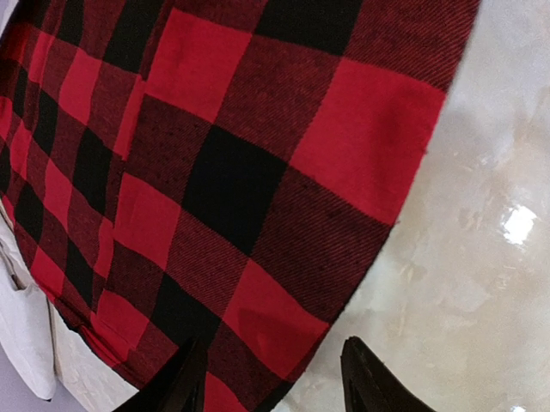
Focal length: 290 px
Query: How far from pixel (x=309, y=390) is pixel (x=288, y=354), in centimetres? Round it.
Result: ~4 cm
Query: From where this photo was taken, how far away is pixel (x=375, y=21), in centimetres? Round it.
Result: ~8 cm
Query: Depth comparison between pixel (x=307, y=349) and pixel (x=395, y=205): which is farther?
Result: Pixel (x=307, y=349)
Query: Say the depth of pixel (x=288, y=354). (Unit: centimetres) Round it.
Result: ~11 cm
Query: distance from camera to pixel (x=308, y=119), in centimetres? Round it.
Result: ~9 cm
